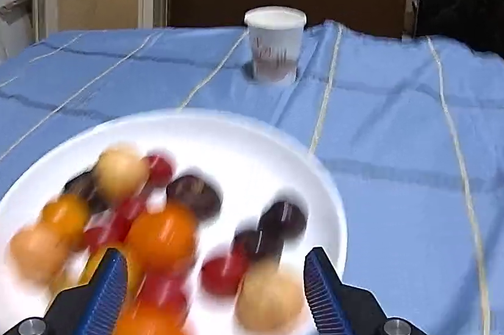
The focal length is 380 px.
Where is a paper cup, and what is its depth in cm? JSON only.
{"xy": [274, 30], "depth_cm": 40.2}
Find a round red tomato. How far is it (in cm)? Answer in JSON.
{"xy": [158, 164], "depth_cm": 29.3}
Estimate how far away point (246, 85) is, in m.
0.459
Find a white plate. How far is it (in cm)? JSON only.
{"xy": [253, 161], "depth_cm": 31.2}
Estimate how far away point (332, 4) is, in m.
1.132
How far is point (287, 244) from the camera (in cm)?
25.0
